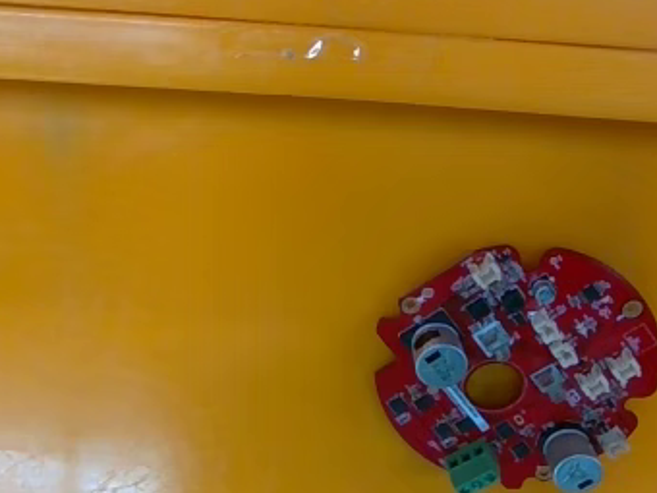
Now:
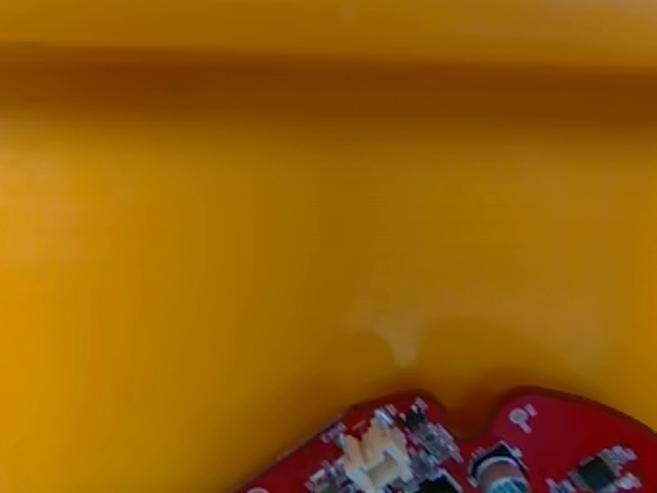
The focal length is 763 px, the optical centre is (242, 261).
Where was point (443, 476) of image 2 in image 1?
[516, 288]
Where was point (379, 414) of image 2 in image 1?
[488, 254]
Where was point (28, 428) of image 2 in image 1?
[325, 249]
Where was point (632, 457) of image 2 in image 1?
[609, 286]
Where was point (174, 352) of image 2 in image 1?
[395, 219]
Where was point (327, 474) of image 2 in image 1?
[461, 282]
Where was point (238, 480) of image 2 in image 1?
[417, 285]
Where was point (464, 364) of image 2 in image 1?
[531, 237]
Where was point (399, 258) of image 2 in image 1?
[502, 182]
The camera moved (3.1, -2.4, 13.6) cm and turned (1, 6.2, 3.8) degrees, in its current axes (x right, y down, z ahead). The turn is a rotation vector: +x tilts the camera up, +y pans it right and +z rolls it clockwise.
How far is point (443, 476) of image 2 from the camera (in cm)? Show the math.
In image 1: (516, 288)
Lens distortion: small
Corrected for the turn = (516, 288) rotated by (-1, -6.2, -3.8) degrees = (428, 285)
Shift in y = 285 − 476 = -191 px
Pixels from centre = 285 − 261 = 24 px
Depth = (focal length × move down − pixels from centre × move ahead) ÷ shift = (763 × (-2.4) − 24 × 13.6) ÷ (-191) = (-1831.2 − 326.4) ÷ (-191) = -2157.6 ÷ (-191) = 11.3 cm
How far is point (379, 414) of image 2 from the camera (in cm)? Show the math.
In image 1: (488, 254)
Lens distortion: small
Corrected for the turn = (488, 254) rotated by (-1, -6.2, -3.8) degrees = (399, 254)
Shift in y = 254 − 414 = -160 px
Pixels from centre = 254 − 261 = -7 px
Depth = (focal length × move down − pixels from centre × move ahead) ÷ shift = (763 × (-2.4) − (-7) × 13.6) ÷ (-160) = (-1831.2 − (-95.2)) ÷ (-160) = -1736 ÷ (-160) = 10.8 cm
